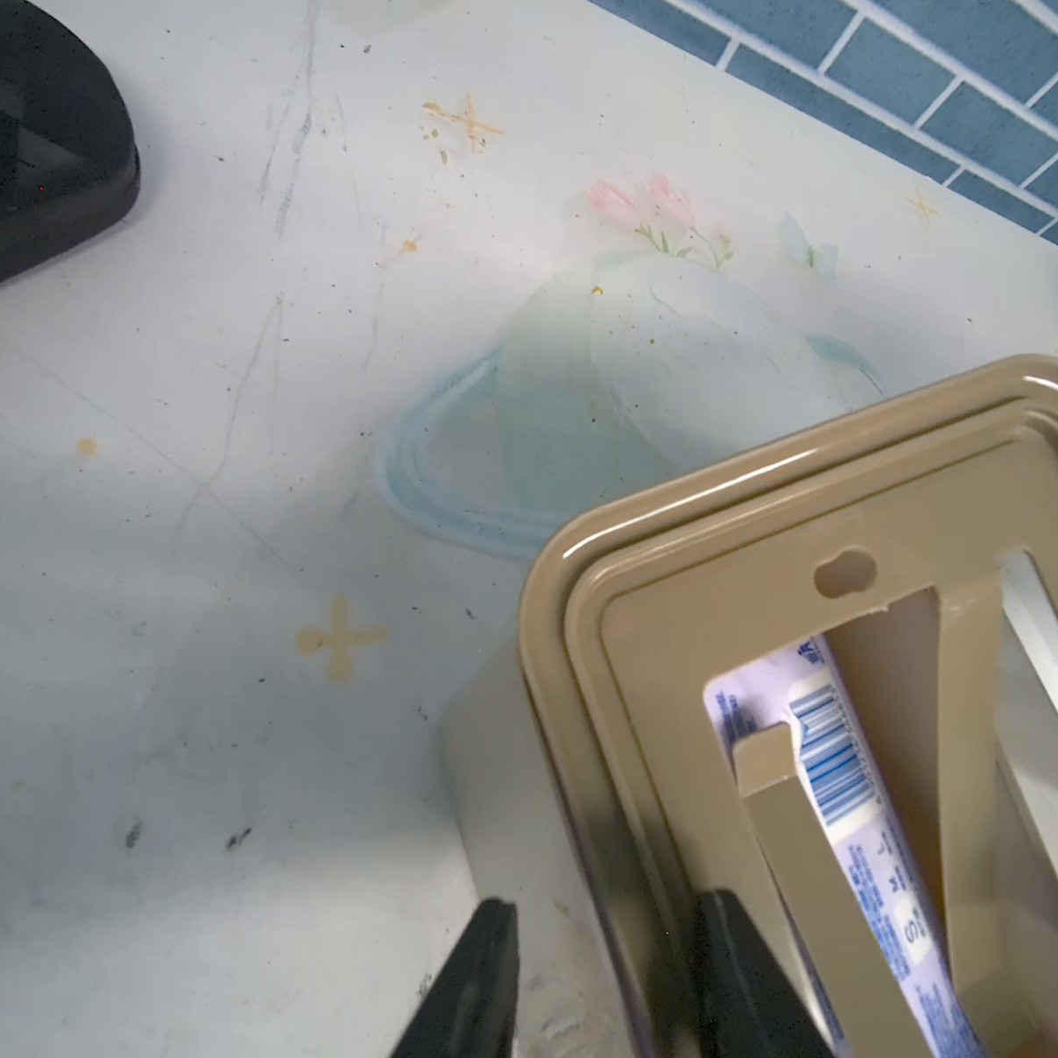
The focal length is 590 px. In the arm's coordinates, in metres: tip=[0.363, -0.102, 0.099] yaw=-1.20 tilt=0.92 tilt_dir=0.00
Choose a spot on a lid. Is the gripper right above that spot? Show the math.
Lid: at (925, 476)
Going straight down, the gripper lands at: (606, 903)
Error right in the picture ≈ 0.051 m
Error up in the picture ≈ 0.067 m
Picture right, in the arm's axes = (cos(yaw), sin(yaw)) = (cos(-1.20), sin(-1.20)) = (0.362, -0.932)
Picture up, in the arm's axes = (-sin(yaw), cos(yaw)) = (0.932, 0.362)
Move = error right · picture right + error up · picture up = 0.051 · (0.362, -0.932) + 0.067 · (0.932, 0.362) = (0.081, -0.023) m
New position = tip + move = (0.363, -0.102) + (0.081, -0.023) = (0.444, -0.125) m
Length of the move = √(0.081² + (-0.023)²) = 0.084 m
Lined up (within 0.02 m)? 0.084 ≥ 0.02, so no
